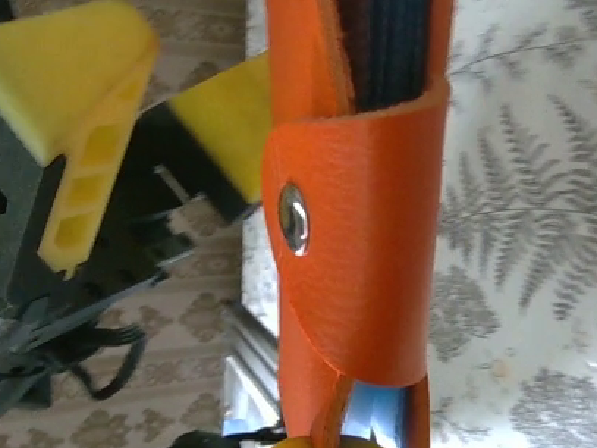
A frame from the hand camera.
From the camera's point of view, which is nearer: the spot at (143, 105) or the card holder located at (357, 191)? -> The card holder located at (357, 191).
